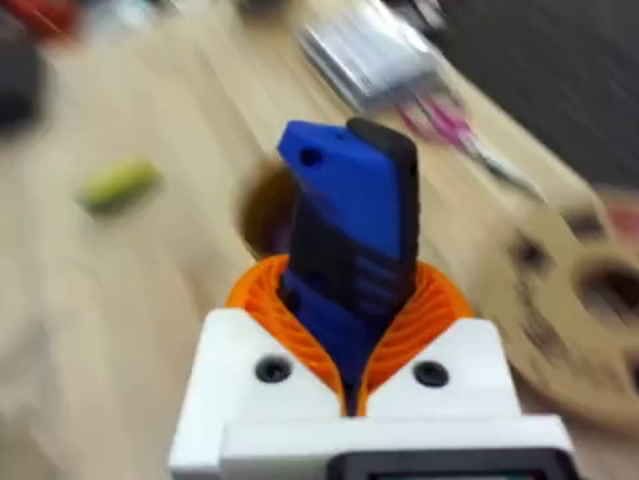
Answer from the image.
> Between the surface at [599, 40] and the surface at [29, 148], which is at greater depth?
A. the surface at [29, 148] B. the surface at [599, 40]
B.
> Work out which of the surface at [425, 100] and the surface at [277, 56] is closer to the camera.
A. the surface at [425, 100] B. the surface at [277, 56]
A.
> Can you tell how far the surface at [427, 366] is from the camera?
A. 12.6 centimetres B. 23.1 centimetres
A.
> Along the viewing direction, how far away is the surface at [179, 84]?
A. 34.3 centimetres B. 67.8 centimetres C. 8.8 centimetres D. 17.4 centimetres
B.
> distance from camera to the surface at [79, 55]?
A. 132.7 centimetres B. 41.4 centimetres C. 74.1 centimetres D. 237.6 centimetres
C.
